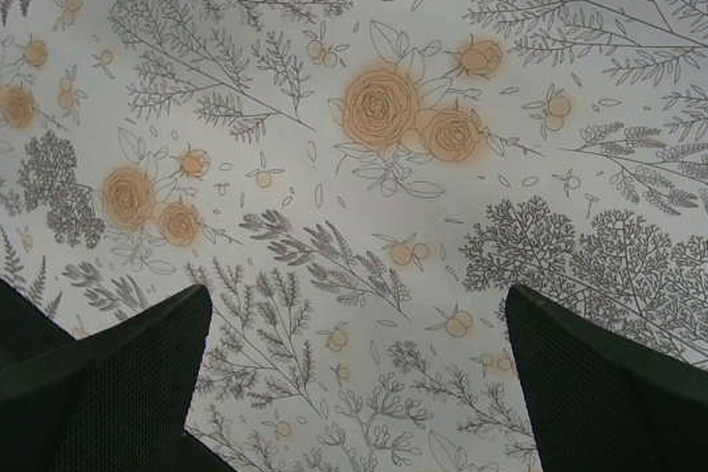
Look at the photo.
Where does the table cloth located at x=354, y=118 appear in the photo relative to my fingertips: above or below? Above
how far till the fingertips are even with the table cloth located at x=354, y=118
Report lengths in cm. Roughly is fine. 14 centimetres
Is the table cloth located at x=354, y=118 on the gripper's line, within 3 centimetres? No
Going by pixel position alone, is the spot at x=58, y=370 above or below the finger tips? Below
